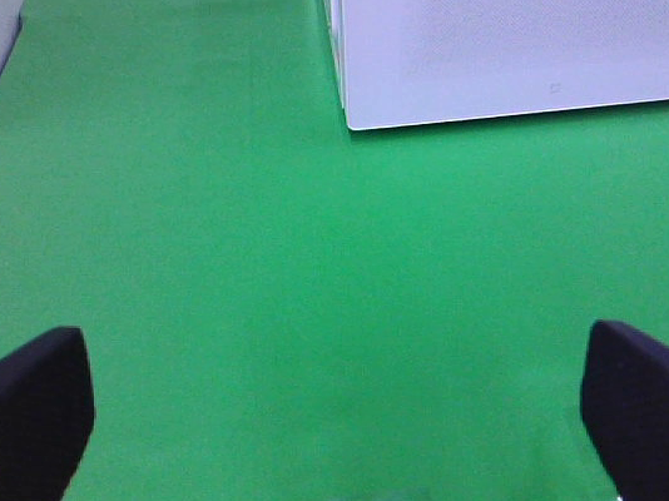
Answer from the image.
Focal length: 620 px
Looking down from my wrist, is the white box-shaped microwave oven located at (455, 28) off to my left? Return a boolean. false
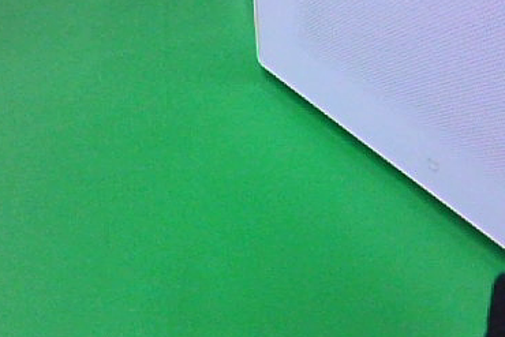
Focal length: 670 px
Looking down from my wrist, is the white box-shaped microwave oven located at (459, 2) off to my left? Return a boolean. false
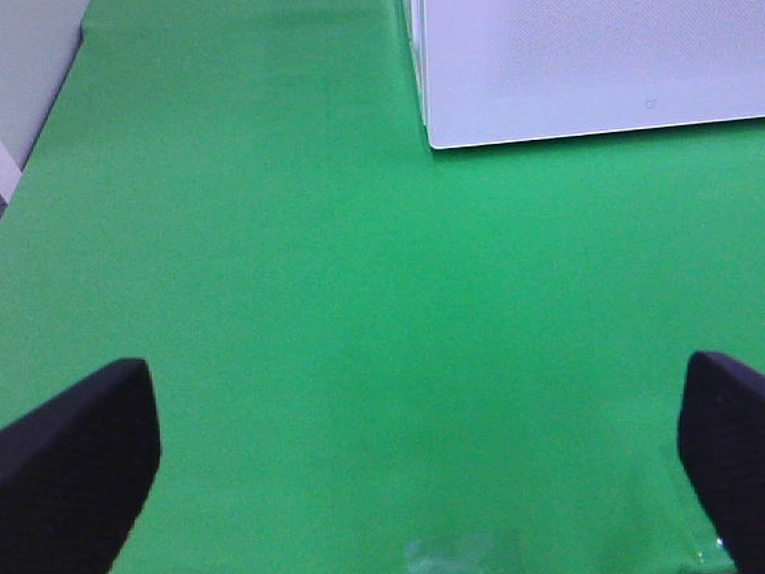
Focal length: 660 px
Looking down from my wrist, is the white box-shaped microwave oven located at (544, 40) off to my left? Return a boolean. false
